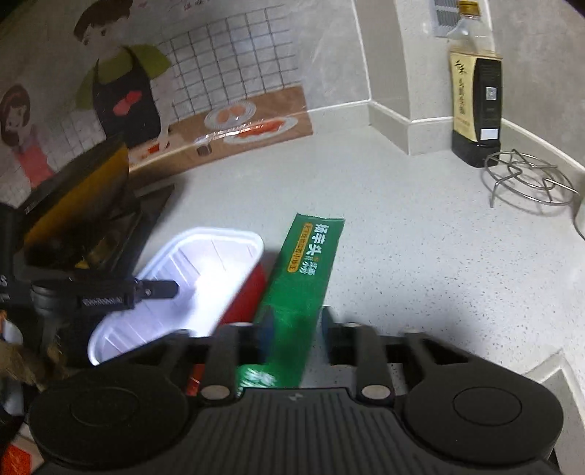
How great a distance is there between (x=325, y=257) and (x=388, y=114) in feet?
1.12

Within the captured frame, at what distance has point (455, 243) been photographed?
0.815 feet

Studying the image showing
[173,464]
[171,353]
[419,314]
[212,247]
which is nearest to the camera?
[173,464]

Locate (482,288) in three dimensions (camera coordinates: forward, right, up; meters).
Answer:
(0.200, 0.165, -0.035)

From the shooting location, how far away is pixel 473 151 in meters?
0.33

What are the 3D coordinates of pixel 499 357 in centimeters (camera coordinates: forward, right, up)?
(15.0, 15.2, -8.2)

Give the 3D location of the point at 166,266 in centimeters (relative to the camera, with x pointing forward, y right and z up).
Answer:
(25.0, -12.9, -1.8)

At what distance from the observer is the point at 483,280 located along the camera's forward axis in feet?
0.67

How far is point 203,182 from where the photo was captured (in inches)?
19.89

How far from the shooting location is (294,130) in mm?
556

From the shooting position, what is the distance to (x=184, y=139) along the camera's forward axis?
1.801 feet

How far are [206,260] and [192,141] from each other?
0.41 meters

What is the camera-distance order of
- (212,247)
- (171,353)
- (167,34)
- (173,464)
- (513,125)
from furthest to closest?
(167,34), (513,125), (212,247), (171,353), (173,464)

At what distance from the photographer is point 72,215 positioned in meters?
0.25

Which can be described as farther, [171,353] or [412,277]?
[412,277]

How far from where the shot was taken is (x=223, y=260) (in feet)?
0.88

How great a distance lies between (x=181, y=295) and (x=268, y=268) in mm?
97

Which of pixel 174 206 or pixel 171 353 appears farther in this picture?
pixel 174 206

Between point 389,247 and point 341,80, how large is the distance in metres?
0.43

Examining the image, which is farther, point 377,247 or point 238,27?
point 238,27

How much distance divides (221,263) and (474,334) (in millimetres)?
244

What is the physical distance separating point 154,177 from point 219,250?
1.504 feet

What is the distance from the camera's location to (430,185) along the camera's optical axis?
1.098 ft
